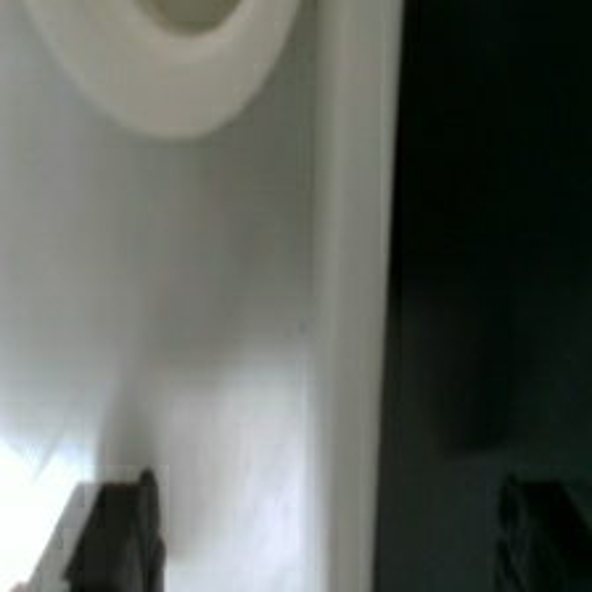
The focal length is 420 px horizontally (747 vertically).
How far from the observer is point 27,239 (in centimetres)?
7.4

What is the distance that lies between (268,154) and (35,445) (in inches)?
2.18

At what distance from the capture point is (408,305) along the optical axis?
86 millimetres

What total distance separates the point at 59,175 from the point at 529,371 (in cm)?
9.6

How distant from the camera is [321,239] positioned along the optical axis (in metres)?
0.079

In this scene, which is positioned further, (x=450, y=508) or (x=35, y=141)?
(x=450, y=508)

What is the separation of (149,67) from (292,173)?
26mm

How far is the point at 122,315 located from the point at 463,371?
0.228ft

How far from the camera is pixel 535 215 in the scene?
3.30 inches

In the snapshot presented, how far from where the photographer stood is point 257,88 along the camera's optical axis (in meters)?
0.073

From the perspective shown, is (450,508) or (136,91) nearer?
(136,91)

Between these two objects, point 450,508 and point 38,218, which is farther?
point 450,508

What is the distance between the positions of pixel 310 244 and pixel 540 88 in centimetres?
4.6

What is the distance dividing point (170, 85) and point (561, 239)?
0.078 metres

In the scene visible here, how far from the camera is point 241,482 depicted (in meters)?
0.087

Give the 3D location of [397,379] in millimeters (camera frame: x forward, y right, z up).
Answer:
(88, 21, -10)

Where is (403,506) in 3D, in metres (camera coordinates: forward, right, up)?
(0.095, 0.023, -0.027)

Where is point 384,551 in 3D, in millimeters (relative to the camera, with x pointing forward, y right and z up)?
(96, 19, -34)

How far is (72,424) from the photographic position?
0.267ft

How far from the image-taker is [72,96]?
0.231ft

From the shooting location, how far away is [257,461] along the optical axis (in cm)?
8.6
